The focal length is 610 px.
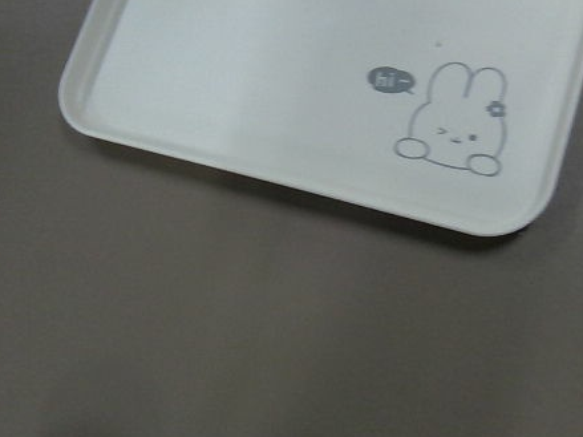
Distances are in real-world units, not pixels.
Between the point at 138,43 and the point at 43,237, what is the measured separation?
0.138 metres

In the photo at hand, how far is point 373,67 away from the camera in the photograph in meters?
0.364

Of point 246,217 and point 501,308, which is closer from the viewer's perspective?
point 501,308

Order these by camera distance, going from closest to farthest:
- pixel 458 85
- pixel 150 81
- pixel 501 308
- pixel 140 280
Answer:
pixel 501 308, pixel 458 85, pixel 140 280, pixel 150 81

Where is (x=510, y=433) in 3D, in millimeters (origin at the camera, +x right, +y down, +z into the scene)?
(110, 109, 301)

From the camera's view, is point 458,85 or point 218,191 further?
point 218,191

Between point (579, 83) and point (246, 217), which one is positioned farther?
point (246, 217)

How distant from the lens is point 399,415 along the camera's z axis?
0.317 metres

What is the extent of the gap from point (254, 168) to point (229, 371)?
11.8 centimetres

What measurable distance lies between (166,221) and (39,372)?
4.60 inches

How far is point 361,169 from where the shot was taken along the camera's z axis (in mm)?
351

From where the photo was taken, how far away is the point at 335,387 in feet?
1.078

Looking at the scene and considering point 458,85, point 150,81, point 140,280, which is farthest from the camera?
point 150,81

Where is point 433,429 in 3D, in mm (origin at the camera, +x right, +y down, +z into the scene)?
(73, 109, 311)

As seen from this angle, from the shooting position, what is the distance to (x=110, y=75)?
0.409m

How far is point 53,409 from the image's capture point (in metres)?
0.367

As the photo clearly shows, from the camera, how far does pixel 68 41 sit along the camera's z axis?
42.6 centimetres

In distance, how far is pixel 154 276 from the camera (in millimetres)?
370

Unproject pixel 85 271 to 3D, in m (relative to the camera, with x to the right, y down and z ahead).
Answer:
(-0.125, 0.032, 0.383)

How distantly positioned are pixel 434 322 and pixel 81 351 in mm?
207

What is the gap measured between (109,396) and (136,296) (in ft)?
0.192

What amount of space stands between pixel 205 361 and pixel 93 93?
0.189 meters

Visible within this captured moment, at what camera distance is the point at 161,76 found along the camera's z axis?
1.311 ft
